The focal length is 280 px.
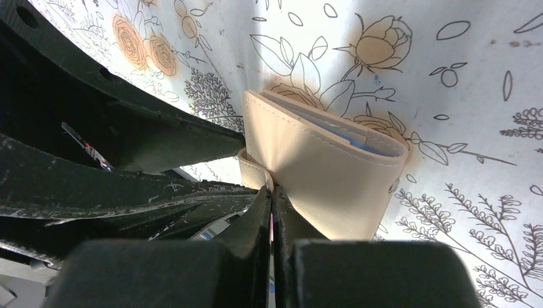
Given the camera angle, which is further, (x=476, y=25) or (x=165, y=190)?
(x=165, y=190)

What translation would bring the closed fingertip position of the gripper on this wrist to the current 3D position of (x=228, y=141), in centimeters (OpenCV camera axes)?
(-2.5, -2.7, 1.0)

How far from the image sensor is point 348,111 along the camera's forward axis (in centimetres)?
11.4

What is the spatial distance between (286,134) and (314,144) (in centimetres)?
1.5

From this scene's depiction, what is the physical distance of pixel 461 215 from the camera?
10.7 cm

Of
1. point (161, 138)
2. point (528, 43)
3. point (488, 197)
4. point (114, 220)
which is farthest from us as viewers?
point (161, 138)

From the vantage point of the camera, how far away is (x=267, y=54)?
12.6 cm

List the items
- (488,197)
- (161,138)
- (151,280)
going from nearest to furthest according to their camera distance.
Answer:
(151,280)
(488,197)
(161,138)

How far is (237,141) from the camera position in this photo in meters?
0.162

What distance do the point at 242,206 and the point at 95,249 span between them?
11.4 cm

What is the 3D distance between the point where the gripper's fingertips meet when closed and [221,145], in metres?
0.040

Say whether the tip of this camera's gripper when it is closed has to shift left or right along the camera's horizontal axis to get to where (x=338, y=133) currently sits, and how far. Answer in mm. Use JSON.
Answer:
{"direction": "right", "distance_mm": 28}

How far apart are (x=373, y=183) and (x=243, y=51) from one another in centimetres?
8.6

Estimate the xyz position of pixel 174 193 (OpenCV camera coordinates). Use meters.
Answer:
(-0.041, 0.015, 0.113)

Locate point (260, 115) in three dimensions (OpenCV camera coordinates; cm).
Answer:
(-0.6, -2.0, 13.3)

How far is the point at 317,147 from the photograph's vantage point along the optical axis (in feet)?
0.386

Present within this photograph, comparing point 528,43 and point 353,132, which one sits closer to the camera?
point 528,43

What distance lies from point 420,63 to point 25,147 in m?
0.120

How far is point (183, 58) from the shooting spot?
169 millimetres

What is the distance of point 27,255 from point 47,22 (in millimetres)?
86

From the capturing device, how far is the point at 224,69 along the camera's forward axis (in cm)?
15.0

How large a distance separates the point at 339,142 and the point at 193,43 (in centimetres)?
10.3

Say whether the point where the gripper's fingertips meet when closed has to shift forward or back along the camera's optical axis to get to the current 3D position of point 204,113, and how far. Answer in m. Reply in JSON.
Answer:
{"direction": "forward", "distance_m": 0.038}

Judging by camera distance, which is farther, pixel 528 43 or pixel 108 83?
pixel 108 83

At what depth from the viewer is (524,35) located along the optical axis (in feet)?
0.229

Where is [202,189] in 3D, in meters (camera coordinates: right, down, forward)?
(-0.032, 0.015, 0.125)

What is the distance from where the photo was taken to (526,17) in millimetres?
68
